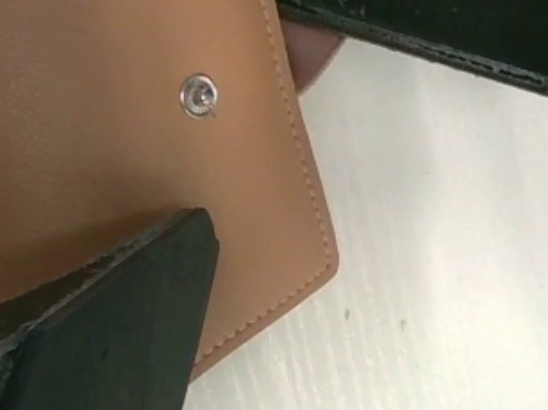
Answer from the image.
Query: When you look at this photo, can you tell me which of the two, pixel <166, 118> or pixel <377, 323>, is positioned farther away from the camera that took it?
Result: Pixel <377, 323>
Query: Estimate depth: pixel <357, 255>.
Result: Roughly 8.1 inches
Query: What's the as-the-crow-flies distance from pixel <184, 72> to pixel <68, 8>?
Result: Roughly 0.9 inches
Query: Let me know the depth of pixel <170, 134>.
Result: Roughly 6.1 inches
